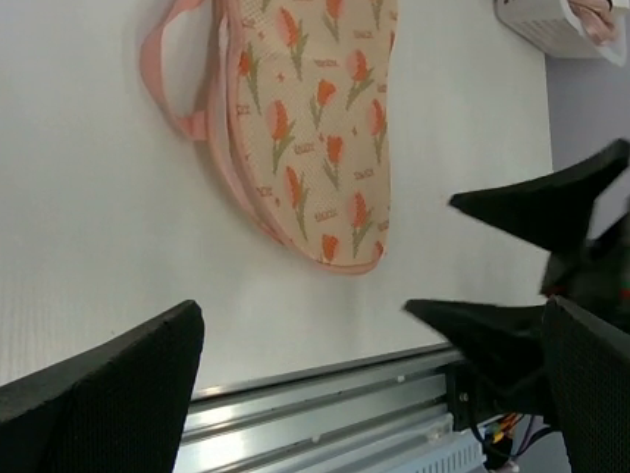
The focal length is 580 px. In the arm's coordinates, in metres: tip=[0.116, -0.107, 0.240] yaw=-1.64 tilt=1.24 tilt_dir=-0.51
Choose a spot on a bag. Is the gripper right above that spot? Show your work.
Bag: at (315, 59)
Going straight down, the gripper lands at: (17, 318)
Error right in the picture ≈ 0.171 m
Error up in the picture ≈ 0.193 m
Picture right, in the arm's axes = (cos(yaw), sin(yaw)) = (cos(-1.64), sin(-1.64)) = (-0.069, -0.998)
Picture up, in the arm's axes = (-sin(yaw), cos(yaw)) = (0.998, -0.069)
Move = error right × picture right + error up × picture up = 0.171 × (-0.069, -0.998) + 0.193 × (0.998, -0.069) = (0.181, -0.184) m
Target = tip + move = (0.116, -0.107) + (0.181, -0.184) = (0.297, -0.291) m
Length of the move = √(0.181² + (-0.184)²) = 0.258 m
Lined up (within 0.02 m)? 0.258 ≥ 0.02, so no
